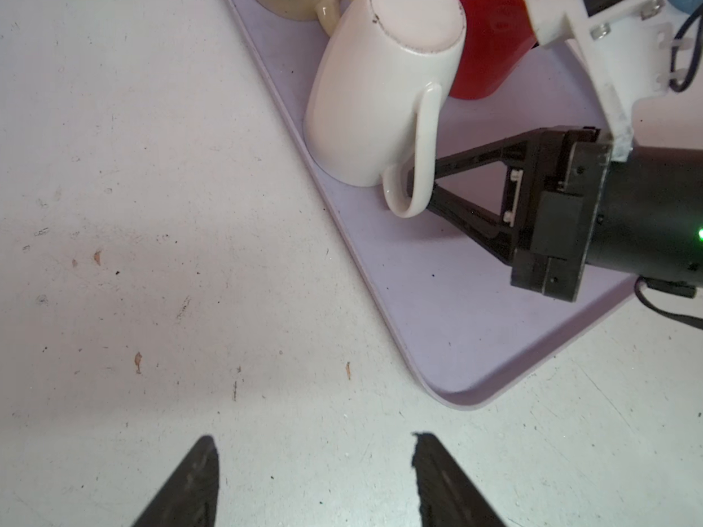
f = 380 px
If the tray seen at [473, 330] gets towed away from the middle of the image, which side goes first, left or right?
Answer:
Right.
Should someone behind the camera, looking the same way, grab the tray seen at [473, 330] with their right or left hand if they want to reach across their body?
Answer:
Left.
